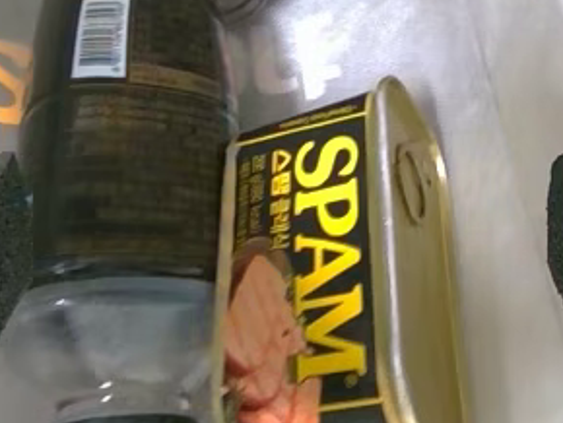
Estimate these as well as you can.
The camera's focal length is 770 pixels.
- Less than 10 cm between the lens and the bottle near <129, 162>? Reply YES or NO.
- NO
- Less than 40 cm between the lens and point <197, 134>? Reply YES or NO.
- YES
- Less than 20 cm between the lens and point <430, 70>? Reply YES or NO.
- NO
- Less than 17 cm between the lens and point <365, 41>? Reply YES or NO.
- NO
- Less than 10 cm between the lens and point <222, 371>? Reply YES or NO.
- NO
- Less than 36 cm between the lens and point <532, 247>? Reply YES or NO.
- YES
